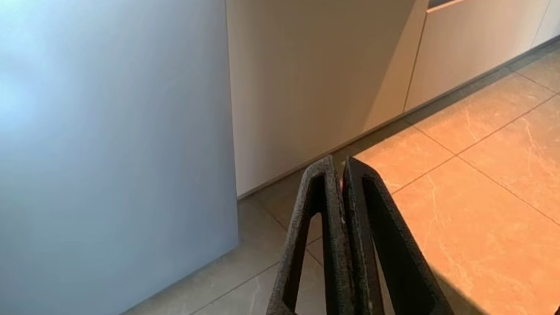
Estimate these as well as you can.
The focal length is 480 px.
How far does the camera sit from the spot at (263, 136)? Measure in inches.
43.5 in from the camera.

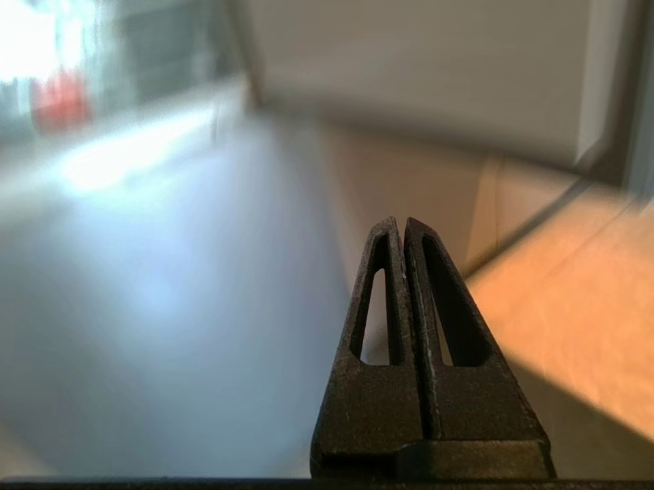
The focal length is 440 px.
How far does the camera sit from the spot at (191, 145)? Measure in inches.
25.9 in from the camera.

